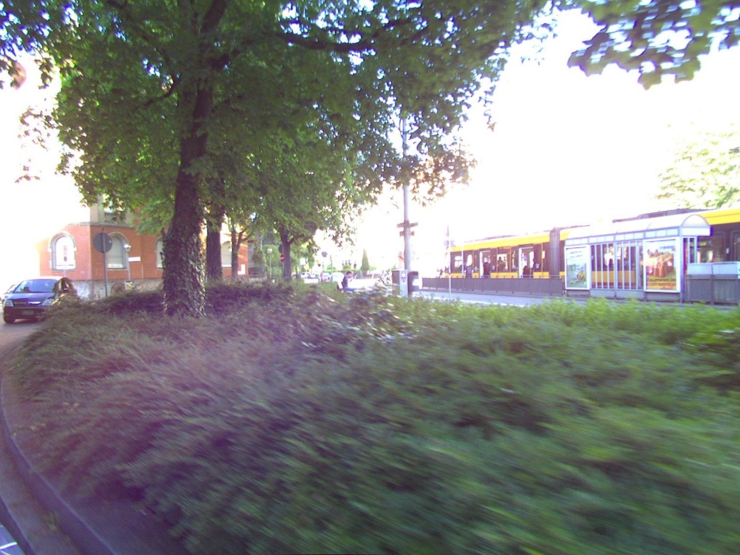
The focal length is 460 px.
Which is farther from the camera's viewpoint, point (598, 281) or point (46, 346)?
point (598, 281)

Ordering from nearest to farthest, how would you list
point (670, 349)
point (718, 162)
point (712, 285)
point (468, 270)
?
point (670, 349) < point (712, 285) < point (468, 270) < point (718, 162)

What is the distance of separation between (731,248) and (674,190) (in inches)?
875

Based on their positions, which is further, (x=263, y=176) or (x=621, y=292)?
(x=621, y=292)

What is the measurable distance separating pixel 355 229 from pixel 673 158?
25088 mm

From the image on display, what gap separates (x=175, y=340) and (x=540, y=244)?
2344cm

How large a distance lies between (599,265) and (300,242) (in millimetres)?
17437

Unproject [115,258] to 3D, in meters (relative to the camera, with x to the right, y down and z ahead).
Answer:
(-19.21, -1.39, 33.48)

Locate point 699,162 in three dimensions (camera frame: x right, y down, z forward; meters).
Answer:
(23.71, -8.07, 35.19)

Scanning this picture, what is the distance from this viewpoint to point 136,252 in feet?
115

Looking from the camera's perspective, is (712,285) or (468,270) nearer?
(712,285)

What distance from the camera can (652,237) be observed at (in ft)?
57.2

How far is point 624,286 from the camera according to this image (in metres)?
21.1

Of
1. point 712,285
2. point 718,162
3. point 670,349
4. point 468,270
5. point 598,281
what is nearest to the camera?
point 670,349

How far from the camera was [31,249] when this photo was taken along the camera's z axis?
1249 inches

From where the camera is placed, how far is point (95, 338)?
5131 mm

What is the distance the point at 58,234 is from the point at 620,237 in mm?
34429

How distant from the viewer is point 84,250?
31343mm

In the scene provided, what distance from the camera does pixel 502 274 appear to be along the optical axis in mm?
29392

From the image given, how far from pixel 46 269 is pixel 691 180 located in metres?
47.0

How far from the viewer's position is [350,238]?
29460mm

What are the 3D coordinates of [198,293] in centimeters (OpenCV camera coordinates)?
(-333, 30, 871)

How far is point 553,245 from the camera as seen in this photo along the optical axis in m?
25.3
